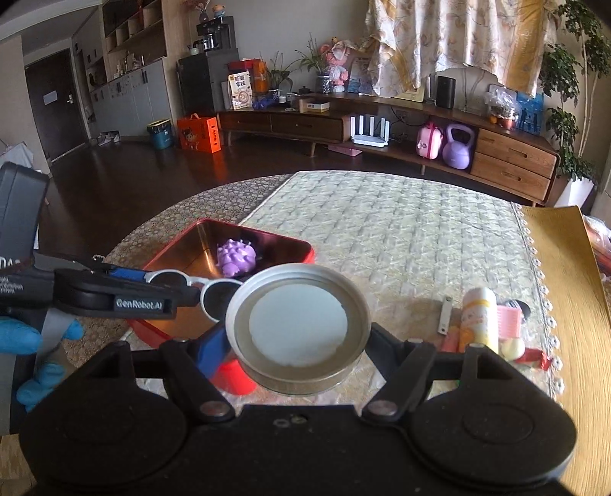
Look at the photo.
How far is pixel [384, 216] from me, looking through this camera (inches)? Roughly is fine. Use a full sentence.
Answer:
From the lens, pixel [384, 216] is about 19 in away.
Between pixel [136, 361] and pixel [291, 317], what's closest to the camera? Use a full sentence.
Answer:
Between pixel [136, 361] and pixel [291, 317], the lens is nearest to pixel [136, 361].
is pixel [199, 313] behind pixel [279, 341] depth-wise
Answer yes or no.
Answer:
Yes.
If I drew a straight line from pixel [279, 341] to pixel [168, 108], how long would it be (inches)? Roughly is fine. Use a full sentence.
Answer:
Measured in 3D, the distance from pixel [279, 341] to pixel [168, 108] is 120 in.
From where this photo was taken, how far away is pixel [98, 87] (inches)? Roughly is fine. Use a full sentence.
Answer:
Pixel [98, 87] has a depth from the camera of 114 in.
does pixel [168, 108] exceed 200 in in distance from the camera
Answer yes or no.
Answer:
No.
